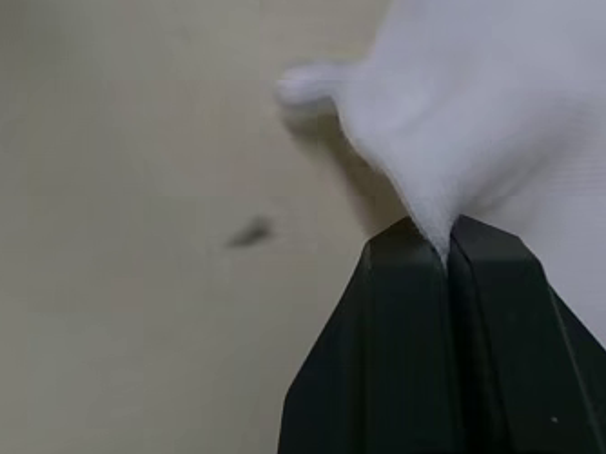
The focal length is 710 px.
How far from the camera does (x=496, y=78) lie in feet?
0.343

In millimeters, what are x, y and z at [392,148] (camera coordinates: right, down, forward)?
(12, -11, 96)

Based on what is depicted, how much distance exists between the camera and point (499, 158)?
98 mm

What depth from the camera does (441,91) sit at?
0.339ft

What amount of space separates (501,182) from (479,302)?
3.6 cm

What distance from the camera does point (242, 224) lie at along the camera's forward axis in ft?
0.389

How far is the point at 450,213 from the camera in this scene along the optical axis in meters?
0.086

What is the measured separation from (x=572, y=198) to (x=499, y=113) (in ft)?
0.056

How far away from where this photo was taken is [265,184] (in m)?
0.121

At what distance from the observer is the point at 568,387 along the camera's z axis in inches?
2.41

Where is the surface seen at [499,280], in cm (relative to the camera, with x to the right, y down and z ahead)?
(2.0, 0.5, 7.0)

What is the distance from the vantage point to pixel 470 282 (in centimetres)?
7.0

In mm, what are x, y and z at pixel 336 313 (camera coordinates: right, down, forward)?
(3, 8, 71)

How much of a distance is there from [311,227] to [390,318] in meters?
0.052

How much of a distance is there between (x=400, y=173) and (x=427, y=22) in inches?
1.38

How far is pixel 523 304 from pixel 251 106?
0.073m

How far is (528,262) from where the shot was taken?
7.3cm
